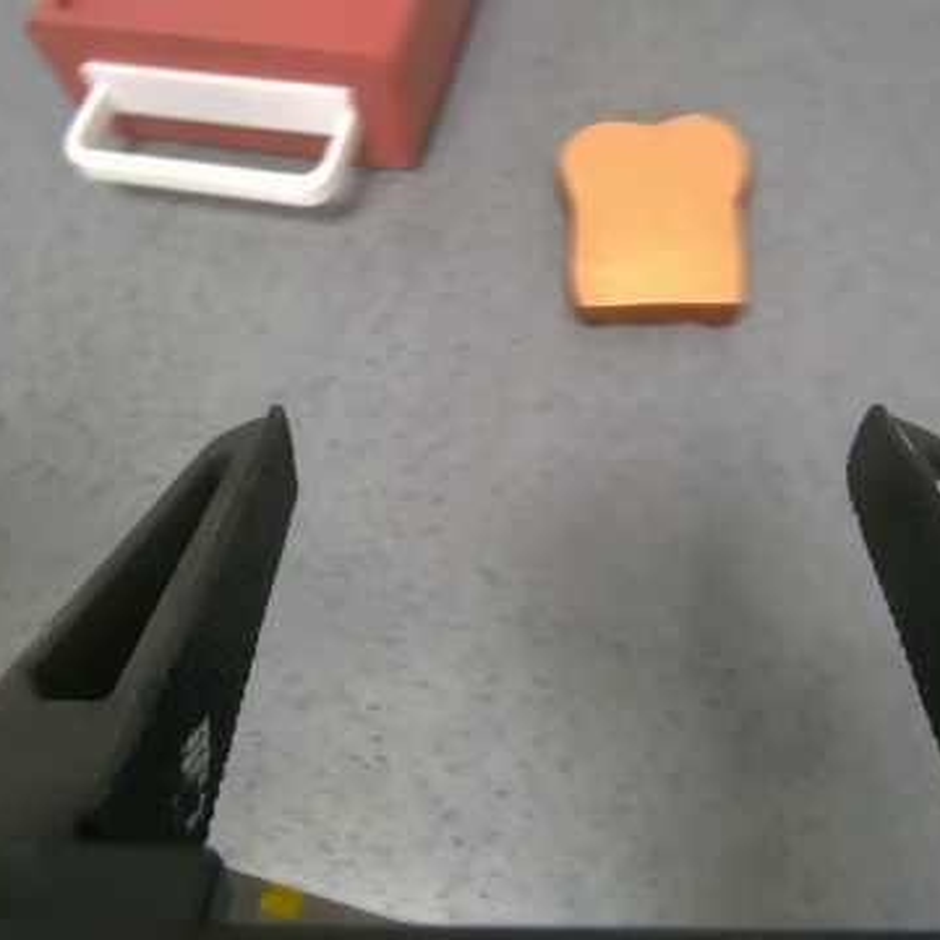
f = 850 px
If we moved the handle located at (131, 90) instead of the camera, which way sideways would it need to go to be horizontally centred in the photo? right
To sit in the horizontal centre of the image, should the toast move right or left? left
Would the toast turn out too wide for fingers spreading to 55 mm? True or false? True
